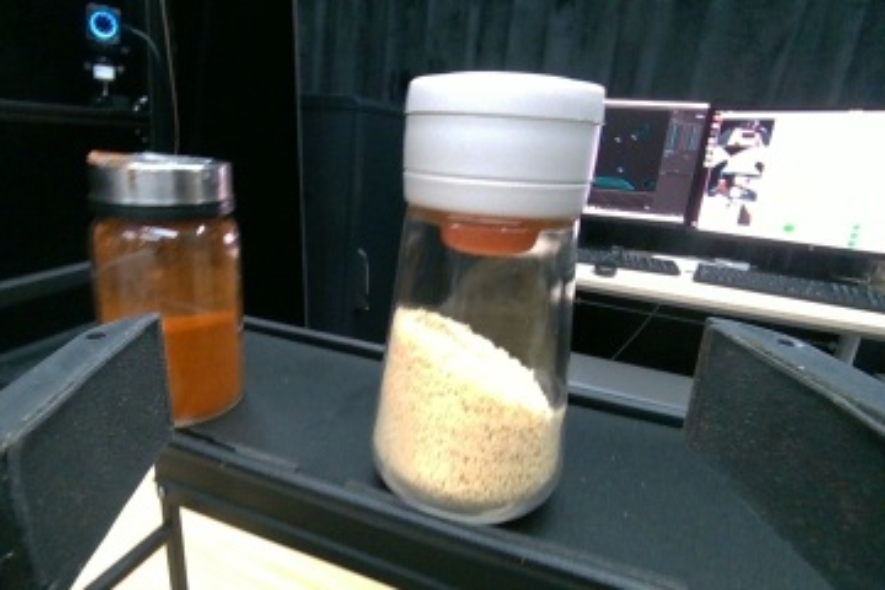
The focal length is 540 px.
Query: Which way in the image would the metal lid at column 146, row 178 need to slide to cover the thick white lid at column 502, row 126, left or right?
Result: right
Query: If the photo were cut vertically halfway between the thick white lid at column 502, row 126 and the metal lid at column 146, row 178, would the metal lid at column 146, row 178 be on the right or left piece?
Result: left
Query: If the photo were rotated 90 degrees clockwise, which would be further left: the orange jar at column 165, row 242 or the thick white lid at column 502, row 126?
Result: the orange jar
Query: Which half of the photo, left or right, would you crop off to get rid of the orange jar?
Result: left
